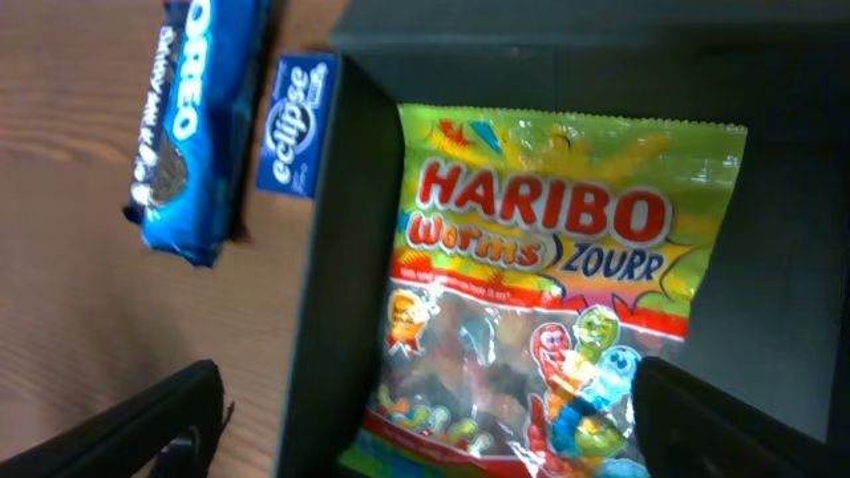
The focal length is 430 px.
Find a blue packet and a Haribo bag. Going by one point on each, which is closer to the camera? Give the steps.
Blue packet: at (199, 105), depth ≈ 23.1 cm
Haribo bag: at (562, 207), depth ≈ 18.6 cm
Comparison: 18.6 < 23.1
Answer: Haribo bag
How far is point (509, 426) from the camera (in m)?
0.183
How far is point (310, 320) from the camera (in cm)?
16.3
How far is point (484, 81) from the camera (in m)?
0.167
